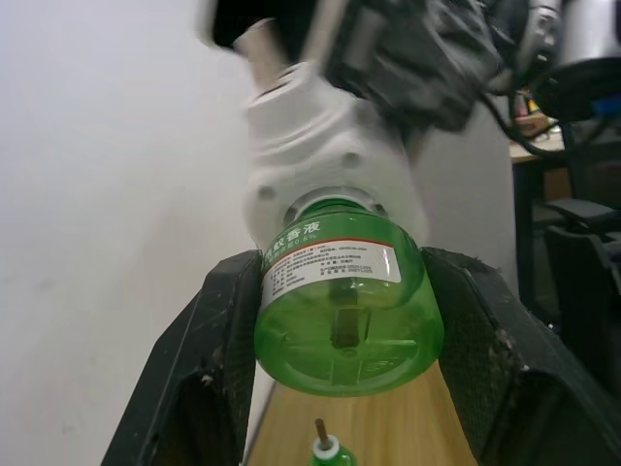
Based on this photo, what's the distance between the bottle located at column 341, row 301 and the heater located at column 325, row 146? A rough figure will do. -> 5 centimeters
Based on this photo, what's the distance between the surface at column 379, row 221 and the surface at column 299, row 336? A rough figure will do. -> 3 centimeters
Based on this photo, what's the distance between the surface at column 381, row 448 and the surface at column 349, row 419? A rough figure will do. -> 5 centimeters
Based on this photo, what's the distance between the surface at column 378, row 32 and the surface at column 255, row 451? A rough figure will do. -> 41 centimeters
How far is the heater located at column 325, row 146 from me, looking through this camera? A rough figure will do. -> 10 centimeters
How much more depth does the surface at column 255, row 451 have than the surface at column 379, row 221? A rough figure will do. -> 30 centimeters
